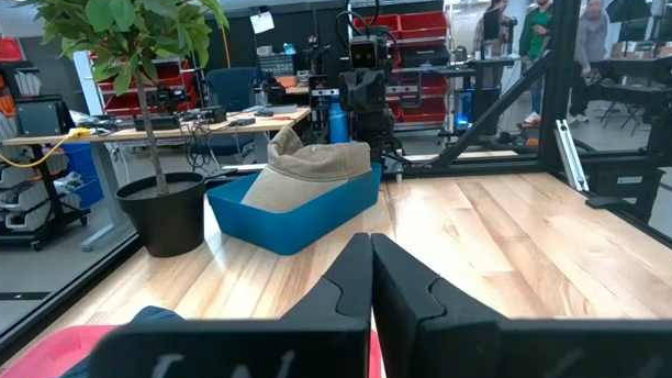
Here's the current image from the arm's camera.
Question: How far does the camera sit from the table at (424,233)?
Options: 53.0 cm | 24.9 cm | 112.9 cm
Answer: 53.0 cm

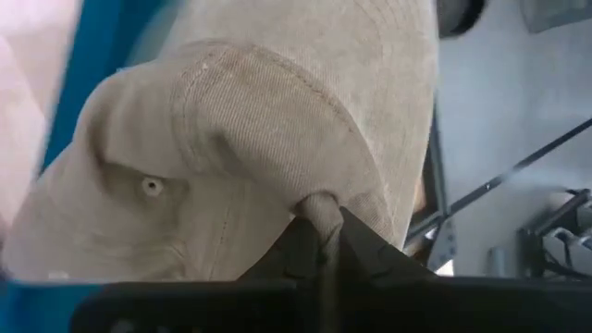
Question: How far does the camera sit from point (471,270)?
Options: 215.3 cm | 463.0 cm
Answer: 215.3 cm

